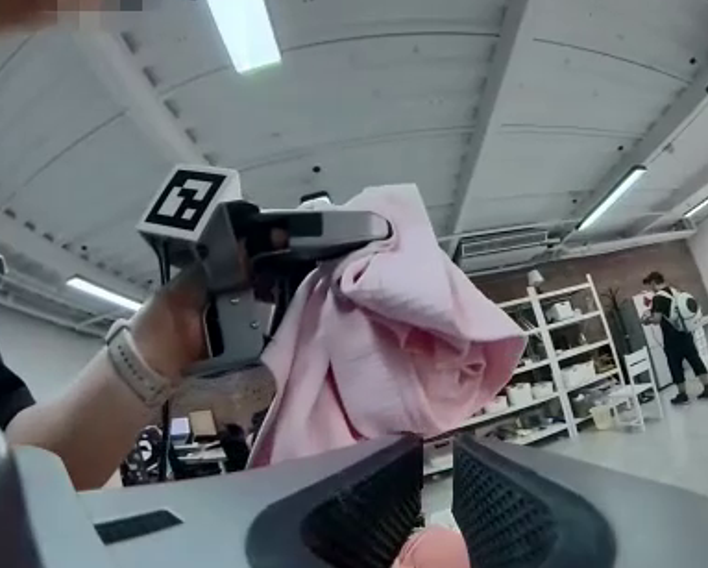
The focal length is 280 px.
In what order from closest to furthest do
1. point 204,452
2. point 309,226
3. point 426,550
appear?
point 309,226
point 426,550
point 204,452

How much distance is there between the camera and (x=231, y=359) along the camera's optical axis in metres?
0.21

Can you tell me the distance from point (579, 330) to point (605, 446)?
194.3 cm

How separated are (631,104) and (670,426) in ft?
11.29

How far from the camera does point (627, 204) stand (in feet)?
9.66

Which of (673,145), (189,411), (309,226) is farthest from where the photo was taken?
(189,411)

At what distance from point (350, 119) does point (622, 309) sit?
4579 mm

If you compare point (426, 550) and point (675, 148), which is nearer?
point (426, 550)

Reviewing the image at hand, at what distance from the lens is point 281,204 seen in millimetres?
2699

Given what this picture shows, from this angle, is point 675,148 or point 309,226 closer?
point 309,226

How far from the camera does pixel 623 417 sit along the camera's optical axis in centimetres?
218.6

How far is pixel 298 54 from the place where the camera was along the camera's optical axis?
1419mm

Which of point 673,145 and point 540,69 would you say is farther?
point 673,145

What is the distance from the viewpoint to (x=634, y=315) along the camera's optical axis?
287.0 centimetres

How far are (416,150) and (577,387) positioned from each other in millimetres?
3500

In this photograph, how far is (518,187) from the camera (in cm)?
271.5

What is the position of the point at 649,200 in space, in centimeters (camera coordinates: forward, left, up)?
(279.8, -460.6, 148.1)

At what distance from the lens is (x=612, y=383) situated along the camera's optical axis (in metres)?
2.68

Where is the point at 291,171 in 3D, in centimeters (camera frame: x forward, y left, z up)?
(231.2, 54.5, 92.3)

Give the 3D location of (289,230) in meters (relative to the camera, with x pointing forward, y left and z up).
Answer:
(0.218, 0.050, 0.040)

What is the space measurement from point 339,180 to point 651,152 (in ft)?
10.83

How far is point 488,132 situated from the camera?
1.77 meters

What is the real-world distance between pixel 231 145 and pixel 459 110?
5.522ft
